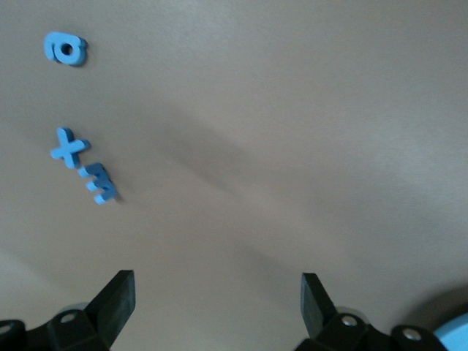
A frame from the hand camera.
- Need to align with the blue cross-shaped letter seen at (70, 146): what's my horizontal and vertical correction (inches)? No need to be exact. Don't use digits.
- Left by six inches, up by three inches
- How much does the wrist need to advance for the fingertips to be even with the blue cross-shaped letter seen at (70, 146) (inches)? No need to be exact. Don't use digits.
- Four inches
